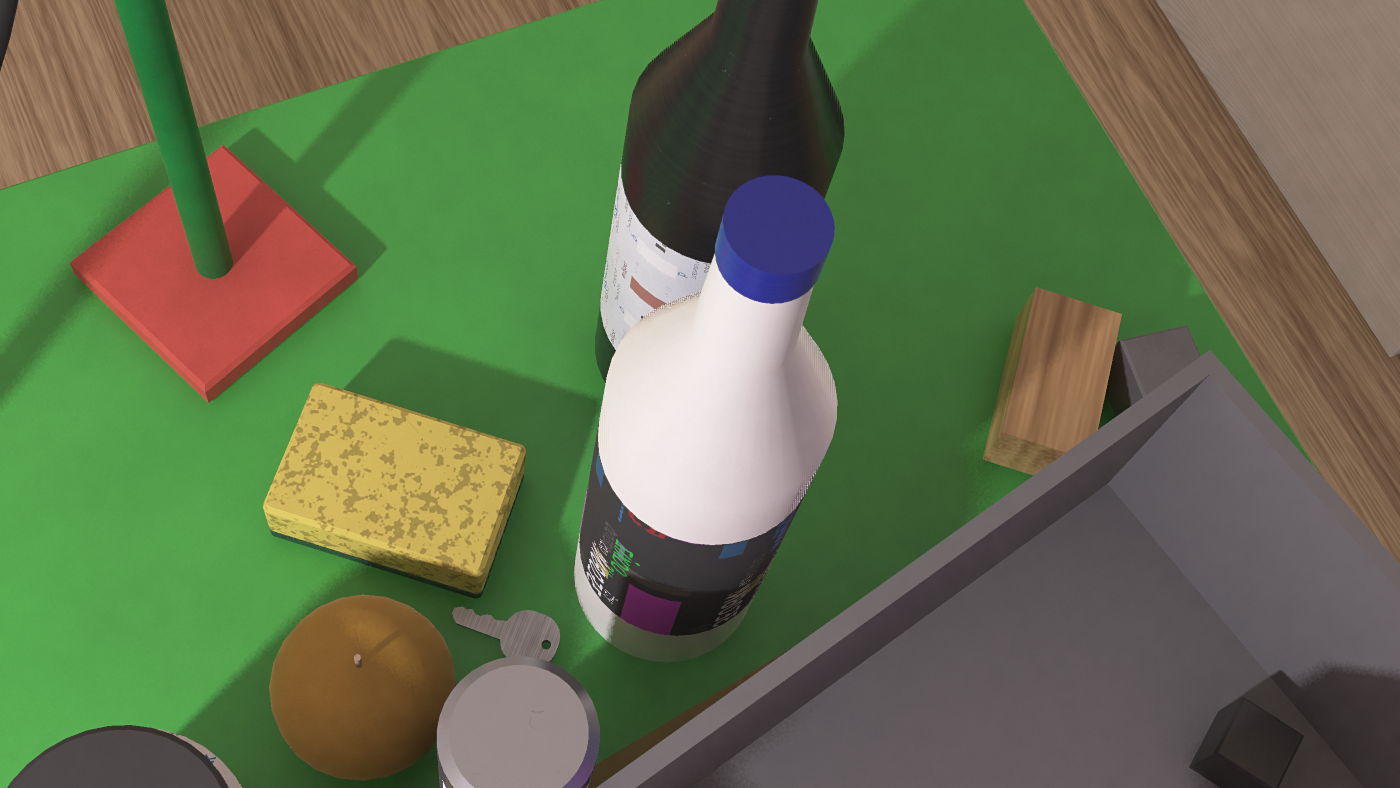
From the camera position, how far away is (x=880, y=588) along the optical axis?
61.5cm

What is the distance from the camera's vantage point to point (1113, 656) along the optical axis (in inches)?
29.12

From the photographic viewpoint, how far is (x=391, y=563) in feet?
2.329

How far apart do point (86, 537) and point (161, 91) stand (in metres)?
0.199

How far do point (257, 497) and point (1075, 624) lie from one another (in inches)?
13.72

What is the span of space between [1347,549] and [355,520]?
0.381 m

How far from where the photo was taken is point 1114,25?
1.853 m

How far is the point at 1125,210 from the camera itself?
0.837 metres

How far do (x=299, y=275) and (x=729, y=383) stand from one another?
304mm

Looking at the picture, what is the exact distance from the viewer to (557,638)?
0.717 meters

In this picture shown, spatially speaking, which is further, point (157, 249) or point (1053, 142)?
point (1053, 142)

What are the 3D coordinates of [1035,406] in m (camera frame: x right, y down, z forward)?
(0.144, 0.005, 0.751)

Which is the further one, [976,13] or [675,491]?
[976,13]

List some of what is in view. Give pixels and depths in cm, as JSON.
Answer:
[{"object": "sponge", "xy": [395, 490], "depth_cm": 70.3}, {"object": "bottle", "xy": [710, 435], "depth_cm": 53.1}]

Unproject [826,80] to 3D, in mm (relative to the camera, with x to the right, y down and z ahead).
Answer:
(43, -106, 591)

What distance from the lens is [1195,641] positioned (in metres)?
0.747

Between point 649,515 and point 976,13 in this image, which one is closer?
point 649,515

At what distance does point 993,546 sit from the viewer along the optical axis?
2.223 ft
